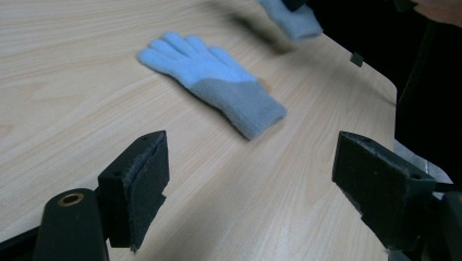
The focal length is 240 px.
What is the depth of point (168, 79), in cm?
19.8
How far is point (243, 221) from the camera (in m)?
0.145
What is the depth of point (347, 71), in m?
0.361
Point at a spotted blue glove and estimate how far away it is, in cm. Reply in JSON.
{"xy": [201, 65], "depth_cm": 20.9}
